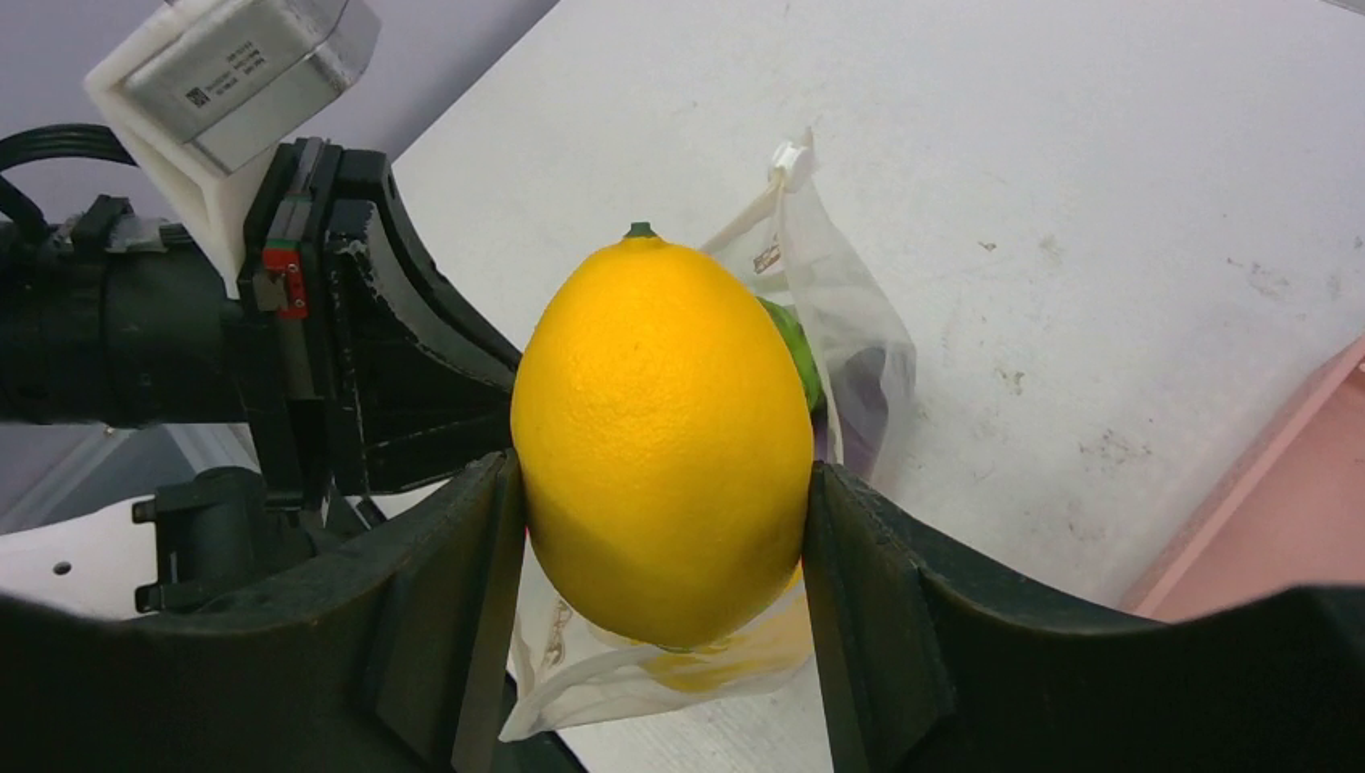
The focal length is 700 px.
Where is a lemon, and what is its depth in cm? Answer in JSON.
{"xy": [660, 419], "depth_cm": 12.4}
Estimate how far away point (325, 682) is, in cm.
6.3
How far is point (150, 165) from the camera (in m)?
0.14
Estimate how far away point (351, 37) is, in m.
0.15
